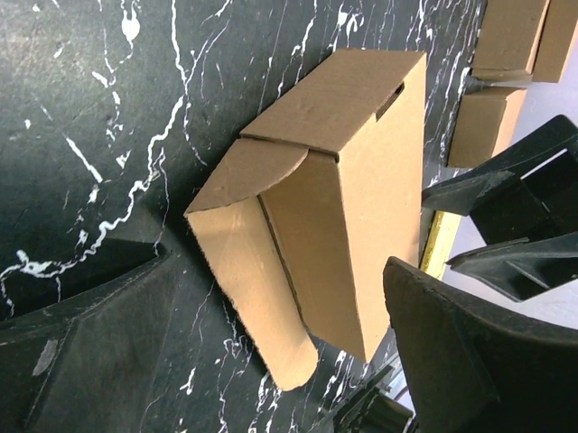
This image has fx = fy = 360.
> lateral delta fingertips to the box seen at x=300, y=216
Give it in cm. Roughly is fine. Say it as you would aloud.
one centimetre right
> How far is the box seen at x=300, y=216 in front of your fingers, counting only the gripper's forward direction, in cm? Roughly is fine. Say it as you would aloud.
three centimetres
